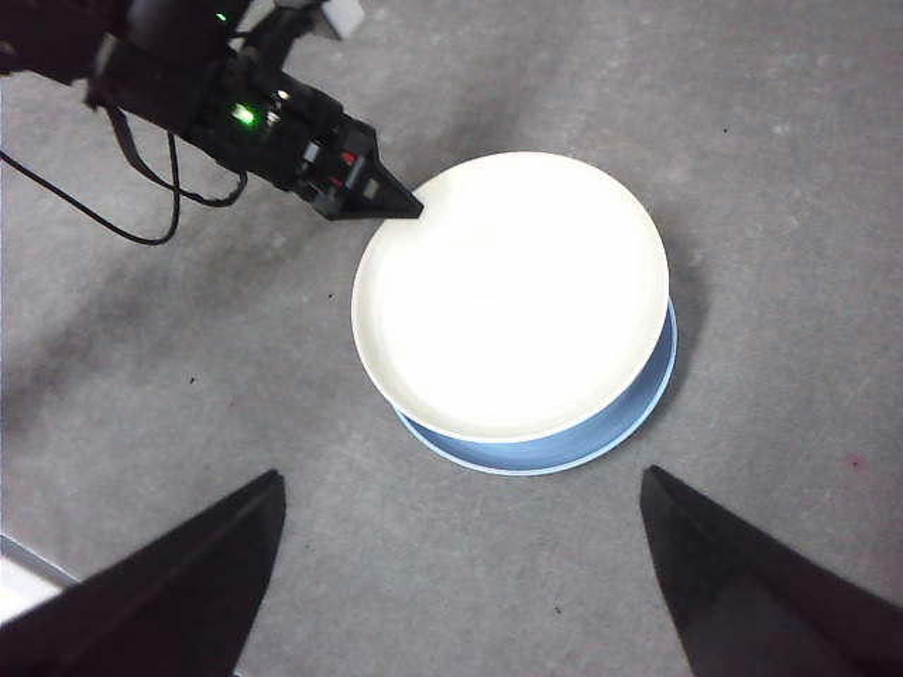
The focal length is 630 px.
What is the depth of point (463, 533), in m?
0.39
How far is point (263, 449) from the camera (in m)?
0.45
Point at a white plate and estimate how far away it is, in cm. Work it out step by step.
Pixel: (511, 291)
Edges: (399, 410), (622, 187)
Apparent span = sqrt((622 - 399)^2 + (410 - 187)^2) = 315 px
True span: about 19.6 cm
Distance = focal length * true span / apparent span = 630 * 19.6 / 315 = 39.2 cm
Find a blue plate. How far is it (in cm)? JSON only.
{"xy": [621, 409], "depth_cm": 39.4}
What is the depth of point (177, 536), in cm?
9.4
